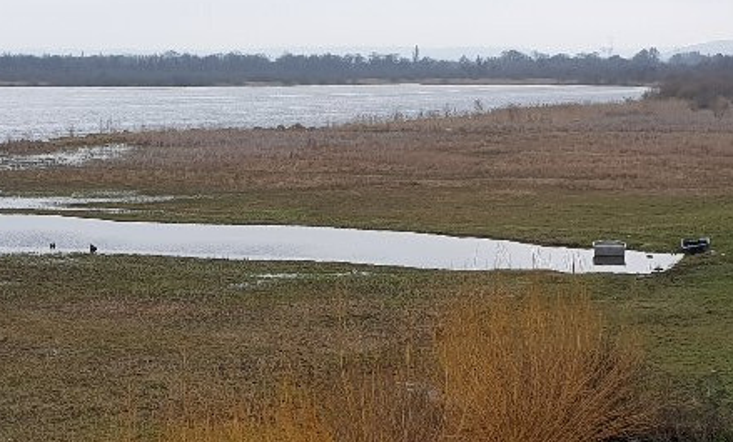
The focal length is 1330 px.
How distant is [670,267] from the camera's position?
3959 cm

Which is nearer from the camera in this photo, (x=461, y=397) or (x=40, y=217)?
(x=461, y=397)

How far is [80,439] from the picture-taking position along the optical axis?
22.0 metres

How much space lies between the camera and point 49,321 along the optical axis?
106 feet

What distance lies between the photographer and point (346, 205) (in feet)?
186

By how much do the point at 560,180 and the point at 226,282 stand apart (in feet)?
105

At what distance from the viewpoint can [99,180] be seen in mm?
68887

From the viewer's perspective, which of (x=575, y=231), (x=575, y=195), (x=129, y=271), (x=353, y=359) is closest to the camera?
(x=353, y=359)

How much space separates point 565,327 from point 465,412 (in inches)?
111

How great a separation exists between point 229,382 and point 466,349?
709 cm

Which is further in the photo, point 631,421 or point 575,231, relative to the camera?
point 575,231

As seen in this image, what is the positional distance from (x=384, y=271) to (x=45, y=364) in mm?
13487

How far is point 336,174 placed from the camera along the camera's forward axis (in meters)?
69.9

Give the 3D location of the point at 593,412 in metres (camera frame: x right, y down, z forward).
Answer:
(3.69, 3.13, 21.59)

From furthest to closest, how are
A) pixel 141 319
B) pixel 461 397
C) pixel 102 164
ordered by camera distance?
pixel 102 164
pixel 141 319
pixel 461 397

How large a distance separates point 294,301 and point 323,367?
26.1ft

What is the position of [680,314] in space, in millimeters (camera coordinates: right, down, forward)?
(7565, 2270, 32267)

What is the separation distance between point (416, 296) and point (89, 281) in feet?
32.4

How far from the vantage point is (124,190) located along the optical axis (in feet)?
211

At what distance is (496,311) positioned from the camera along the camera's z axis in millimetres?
20479

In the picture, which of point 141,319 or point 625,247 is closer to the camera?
point 141,319

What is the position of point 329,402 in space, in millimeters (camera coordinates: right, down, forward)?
(-544, 2685, 19483)

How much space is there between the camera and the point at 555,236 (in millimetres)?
46862
